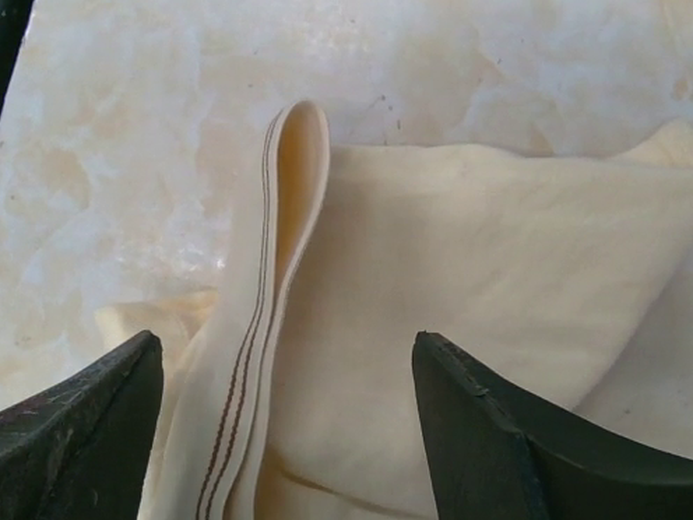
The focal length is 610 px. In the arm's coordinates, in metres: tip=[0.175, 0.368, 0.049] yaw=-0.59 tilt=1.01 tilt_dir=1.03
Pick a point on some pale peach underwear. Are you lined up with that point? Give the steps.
Pale peach underwear: at (498, 249)
Going straight down, the gripper lands at: (302, 347)
Offset right in the image ≈ 0.058 m
Offset up in the image ≈ 0.029 m
Image right, in the arm's axes = (cos(yaw), sin(yaw)) = (cos(-0.59), sin(-0.59)) = (0.831, -0.556)
Image up, in the arm's axes = (-sin(yaw), cos(yaw)) = (0.556, 0.831)
Move = offset right × image right + offset up × image up = 0.058 × (0.831, -0.556) + 0.029 × (0.556, 0.831) = (0.064, -0.008) m
Goal = tip + move = (0.175, 0.368) + (0.064, -0.008) = (0.239, 0.360) m
Distance to move = √(0.064² + (-0.008)²) = 0.064 m
Lined up (within 0.02 m)? 0.064 ≥ 0.02, so no
